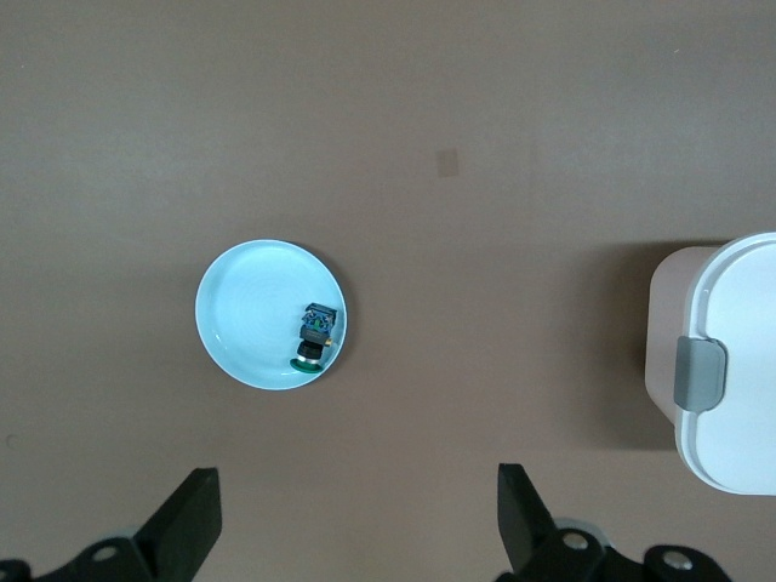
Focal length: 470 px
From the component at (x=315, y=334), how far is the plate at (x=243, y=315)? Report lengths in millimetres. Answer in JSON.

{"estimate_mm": 102}

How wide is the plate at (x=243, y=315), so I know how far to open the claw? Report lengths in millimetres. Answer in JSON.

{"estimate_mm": 186}

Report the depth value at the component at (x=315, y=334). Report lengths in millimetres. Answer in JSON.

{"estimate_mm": 550}

